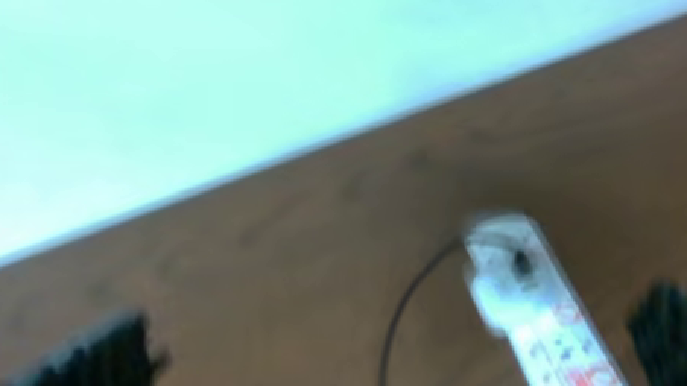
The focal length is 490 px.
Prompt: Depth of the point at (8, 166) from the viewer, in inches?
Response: About 23.4 inches.

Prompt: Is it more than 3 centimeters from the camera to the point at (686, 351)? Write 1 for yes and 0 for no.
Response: 1

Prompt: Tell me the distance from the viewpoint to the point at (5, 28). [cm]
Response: About 47.1 centimeters.

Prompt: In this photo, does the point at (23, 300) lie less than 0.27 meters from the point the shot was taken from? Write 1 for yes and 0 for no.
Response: 0

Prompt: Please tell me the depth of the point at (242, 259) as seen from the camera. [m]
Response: About 0.583 meters.

